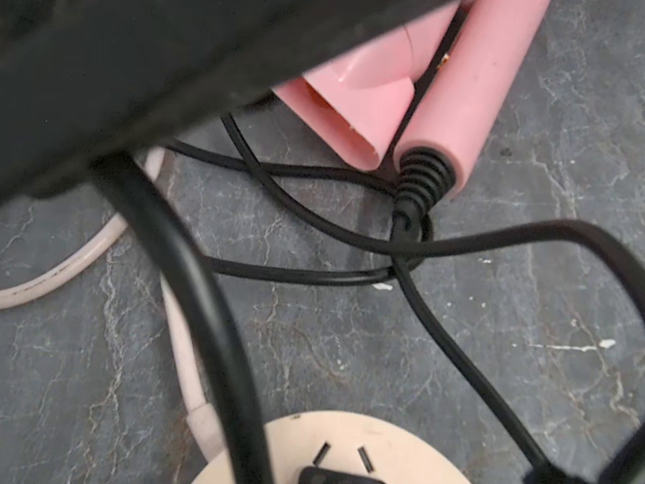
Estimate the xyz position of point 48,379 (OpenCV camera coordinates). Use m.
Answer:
(-0.107, 0.050, 0.196)

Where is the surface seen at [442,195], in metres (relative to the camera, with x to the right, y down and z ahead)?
(0.049, -0.017, 0.226)

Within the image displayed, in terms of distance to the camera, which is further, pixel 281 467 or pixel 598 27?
pixel 598 27

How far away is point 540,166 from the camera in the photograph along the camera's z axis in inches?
10.08

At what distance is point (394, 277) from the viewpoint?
20.9 centimetres

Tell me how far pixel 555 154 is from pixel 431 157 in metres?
0.08

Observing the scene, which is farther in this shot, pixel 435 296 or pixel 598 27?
pixel 598 27

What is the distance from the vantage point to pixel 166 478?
0.18 m

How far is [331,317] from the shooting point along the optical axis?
216 mm

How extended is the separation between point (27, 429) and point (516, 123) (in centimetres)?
24.9

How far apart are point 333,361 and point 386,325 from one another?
0.085 feet

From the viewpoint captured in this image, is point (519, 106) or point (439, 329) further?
point (519, 106)

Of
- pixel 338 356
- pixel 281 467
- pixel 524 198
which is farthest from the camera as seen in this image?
pixel 524 198

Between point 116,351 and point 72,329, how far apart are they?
2.1cm

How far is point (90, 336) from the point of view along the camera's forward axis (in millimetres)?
206

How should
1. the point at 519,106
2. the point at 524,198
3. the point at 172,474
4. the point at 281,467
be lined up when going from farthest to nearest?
1. the point at 519,106
2. the point at 524,198
3. the point at 172,474
4. the point at 281,467

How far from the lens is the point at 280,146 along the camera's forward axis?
25.5 centimetres

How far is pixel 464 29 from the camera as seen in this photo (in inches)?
10.07

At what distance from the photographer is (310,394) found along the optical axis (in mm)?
200

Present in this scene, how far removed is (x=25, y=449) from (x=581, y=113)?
282mm

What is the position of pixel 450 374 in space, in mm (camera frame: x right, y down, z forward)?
(49, 49, 207)

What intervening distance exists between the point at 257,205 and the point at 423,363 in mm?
96

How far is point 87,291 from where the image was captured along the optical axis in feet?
0.70
